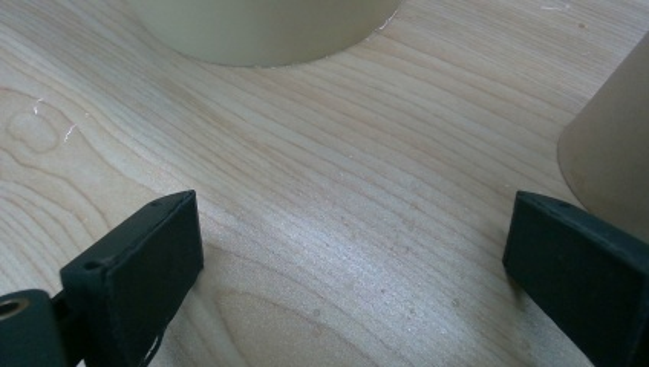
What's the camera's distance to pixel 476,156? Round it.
About 0.12 m.

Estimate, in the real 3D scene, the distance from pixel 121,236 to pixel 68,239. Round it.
About 0.06 m.

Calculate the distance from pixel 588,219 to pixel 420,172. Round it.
About 0.05 m.

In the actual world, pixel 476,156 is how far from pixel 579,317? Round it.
About 0.06 m.

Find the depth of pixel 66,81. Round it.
About 0.13 m.

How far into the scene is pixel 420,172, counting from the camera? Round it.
About 0.11 m.

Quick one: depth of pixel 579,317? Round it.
About 0.07 m.

